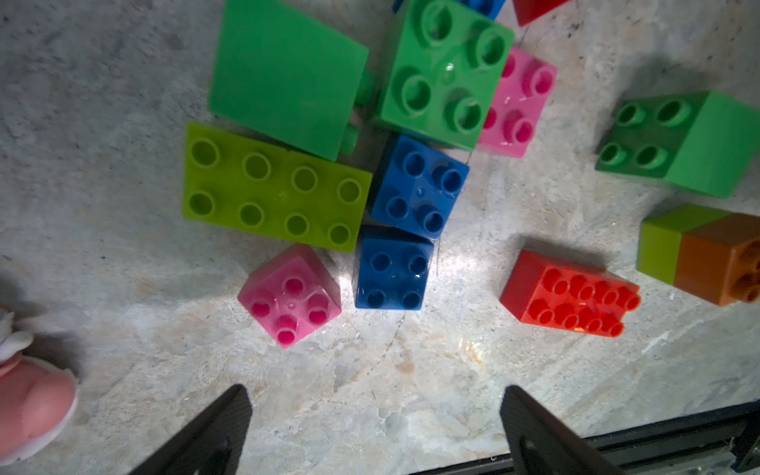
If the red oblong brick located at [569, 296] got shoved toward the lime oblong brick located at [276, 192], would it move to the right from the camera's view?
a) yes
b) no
b
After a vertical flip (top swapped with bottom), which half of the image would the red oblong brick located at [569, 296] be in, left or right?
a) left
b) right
b
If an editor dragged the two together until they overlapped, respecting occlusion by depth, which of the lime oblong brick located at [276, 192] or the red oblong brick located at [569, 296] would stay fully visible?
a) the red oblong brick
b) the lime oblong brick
b
